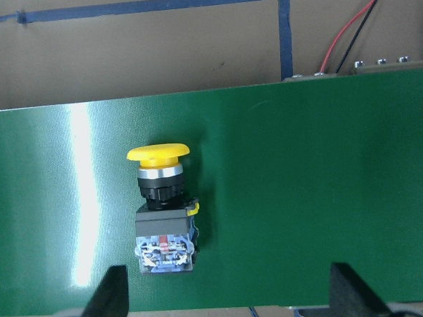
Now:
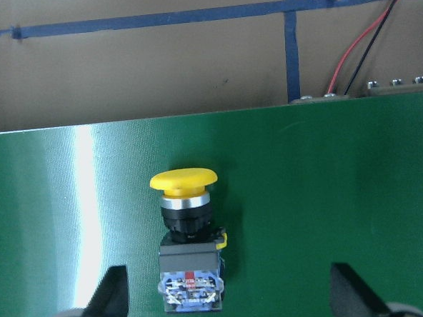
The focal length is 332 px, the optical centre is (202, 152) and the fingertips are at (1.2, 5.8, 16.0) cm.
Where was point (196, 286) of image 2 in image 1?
[169, 249]
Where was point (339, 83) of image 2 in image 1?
[330, 65]
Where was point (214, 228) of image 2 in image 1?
[189, 198]
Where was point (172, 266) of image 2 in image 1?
[147, 231]
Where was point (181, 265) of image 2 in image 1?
[155, 230]
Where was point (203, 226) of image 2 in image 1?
[175, 195]
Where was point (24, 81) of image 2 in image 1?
[29, 64]
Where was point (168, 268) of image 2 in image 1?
[143, 233]
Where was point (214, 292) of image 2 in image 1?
[185, 254]
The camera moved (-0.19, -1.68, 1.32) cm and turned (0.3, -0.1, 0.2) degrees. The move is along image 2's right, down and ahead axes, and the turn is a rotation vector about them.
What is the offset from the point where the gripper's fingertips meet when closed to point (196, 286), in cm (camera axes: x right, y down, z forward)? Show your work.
Same point in image 1: (169, 249)
Lens distortion: small
Without the rotation = (169, 249) rotated by (-0.3, 0.1, -0.2) degrees = (170, 251)
Disparity in y = 251 - 286 = -35 px
Pixels from centre = 251 - 152 = 99 px
Depth = (focal length × move down - pixels from centre × move ahead) / disparity = (332 × (-1.68) - 99 × 1.32) / (-35) = (-557.76 - 130.68) / (-35) = -688.44 / (-35) = 19.7 cm
Right of the camera = (x - centre x) × depth / focal length = (196 - 202) × 19.7 / 332 = -0.4 cm
Down from the camera = (y - centre y) × depth / focal length = (286 - 152) × 19.7 / 332 = 8.0 cm
From the fingertips = (right, down, depth) - fingertips = (-0.4, 8.0, 19.7) - (1.2, 5.8, 16.0) = (-1.6, 2.2, 3.7) cm
Would closing now pinch that exact spot? no
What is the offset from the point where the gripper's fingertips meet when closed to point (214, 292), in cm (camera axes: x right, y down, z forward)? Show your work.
Same point in image 1: (185, 254)
Lens distortion: small
Without the rotation = (185, 254) rotated by (-0.3, 0.1, -0.2) degrees = (186, 256)
Disparity in y = 256 - 292 = -36 px
Pixels from centre = 256 - 152 = 104 px
Depth = (focal length × move down - pixels from centre × move ahead) / disparity = (332 × (-1.68) - 104 × 1.32) / (-36) = (-557.76 - 137.28) / (-36) = -695.04 / (-36) = 19.3 cm
Right of the camera = (x - centre x) × depth / focal length = (214 - 202) × 19.3 / 332 = 0.7 cm
Down from the camera = (y - centre y) × depth / focal length = (292 - 152) × 19.3 / 332 = 8.1 cm
From the fingertips = (right, down, depth) - fingertips = (0.7, 8.1, 19.3) - (1.2, 5.8, 16.0) = (-0.5, 2.3, 3.3) cm
Would closing now pinch that exact spot? no
